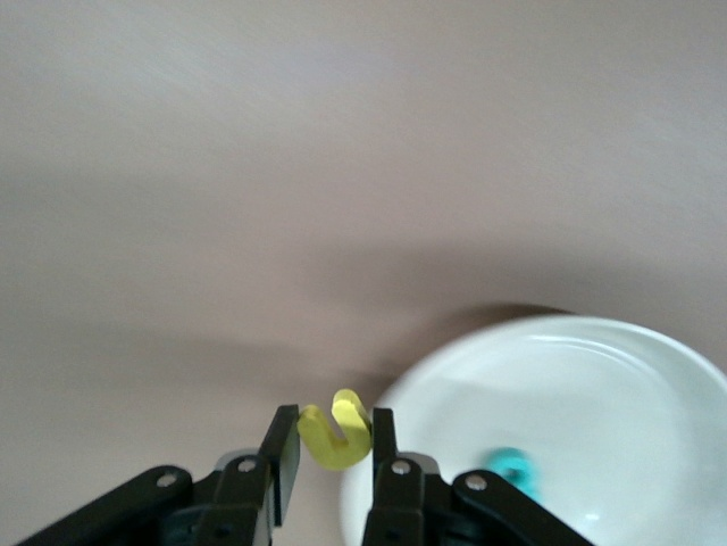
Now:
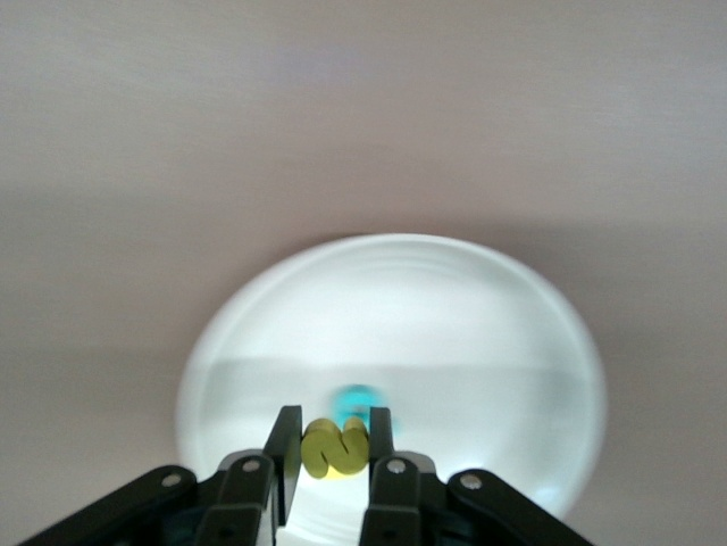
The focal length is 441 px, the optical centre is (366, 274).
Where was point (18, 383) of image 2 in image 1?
[185, 406]
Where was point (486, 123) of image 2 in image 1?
[680, 214]
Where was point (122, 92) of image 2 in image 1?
[341, 151]
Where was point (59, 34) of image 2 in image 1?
[296, 95]
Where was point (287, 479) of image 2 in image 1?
on the gripper
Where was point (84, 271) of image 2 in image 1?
[270, 309]
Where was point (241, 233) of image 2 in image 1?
[426, 291]
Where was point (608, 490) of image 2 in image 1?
out of view
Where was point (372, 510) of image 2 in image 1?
on the gripper
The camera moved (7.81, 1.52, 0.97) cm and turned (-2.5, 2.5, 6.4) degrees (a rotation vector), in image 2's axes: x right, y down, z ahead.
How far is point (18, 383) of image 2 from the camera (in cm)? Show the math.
In image 1: (185, 406)
Lens distortion: small
Without the rotation = (185, 406) rotated by (2.5, -2.5, -6.4) degrees = (180, 408)
Parallax in x = 180 - 18 = 162 px
Pixels from centre = 180 - 366 = -186 px
Depth = (focal length × move right - pixels from centre × move ahead) / parallax = (441 × 7.81 - (-186) × 0.97) / 162 = (3444.21 - (-180.42)) / 162 = 3624.63 / 162 = 22.4 cm
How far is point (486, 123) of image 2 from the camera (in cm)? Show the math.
In image 1: (680, 214)
Lens distortion: small
Without the rotation = (680, 214) rotated by (2.5, -2.5, -6.4) degrees = (645, 163)
Parallax in x = 645 - 486 = 159 px
Pixels from centre = 645 - 366 = 279 px
Depth = (focal length × move right - pixels from centre × move ahead) / parallax = (441 × 7.81 - 279 × 0.97) / 159 = (3444.21 - 270.63) / 159 = 3173.58 / 159 = 20.0 cm
